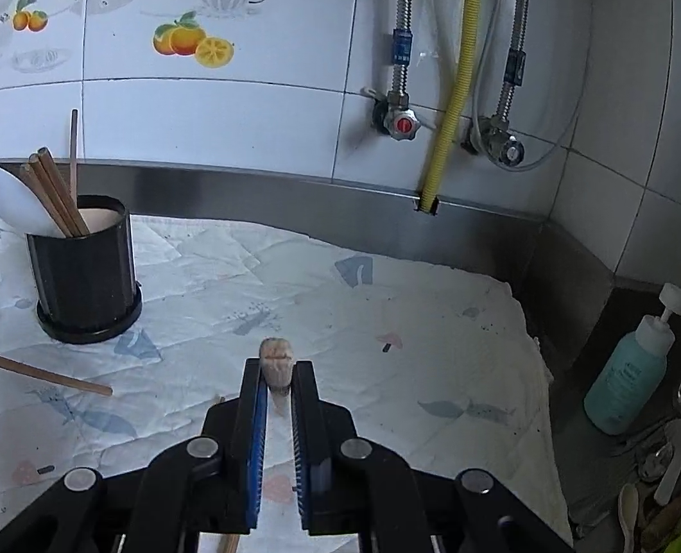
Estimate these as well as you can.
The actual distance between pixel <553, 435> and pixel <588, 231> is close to 27 cm.
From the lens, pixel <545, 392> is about 34 cm away.
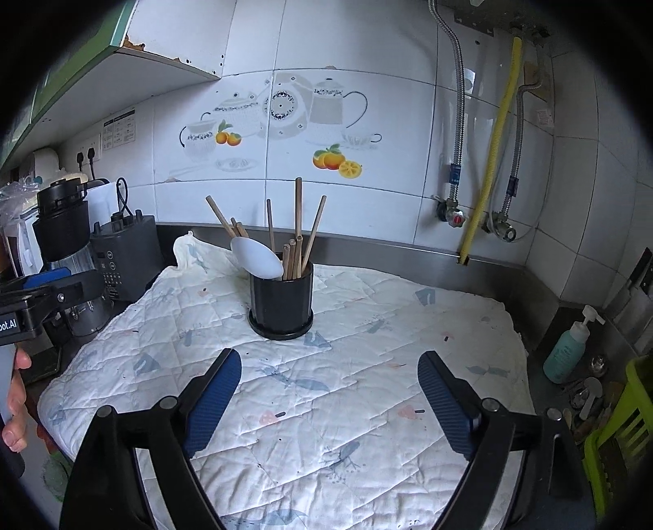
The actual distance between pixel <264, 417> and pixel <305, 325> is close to 18 cm.
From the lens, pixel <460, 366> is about 36 cm away.
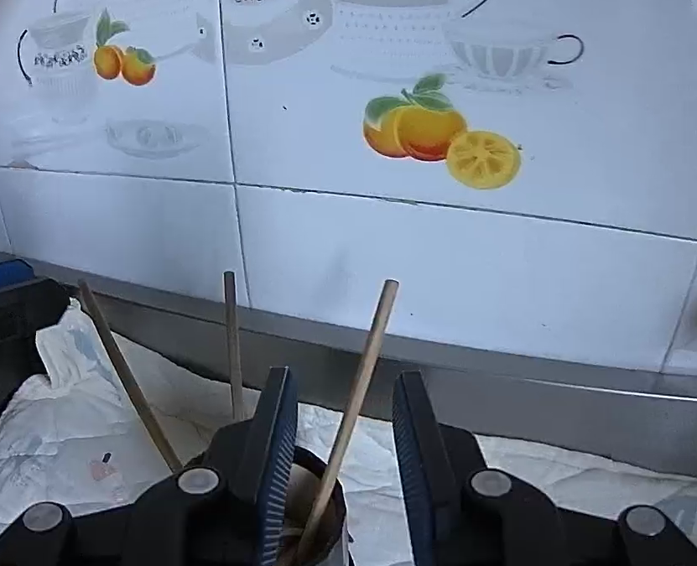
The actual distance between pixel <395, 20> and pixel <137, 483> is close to 41 cm.
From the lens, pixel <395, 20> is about 28 cm away.
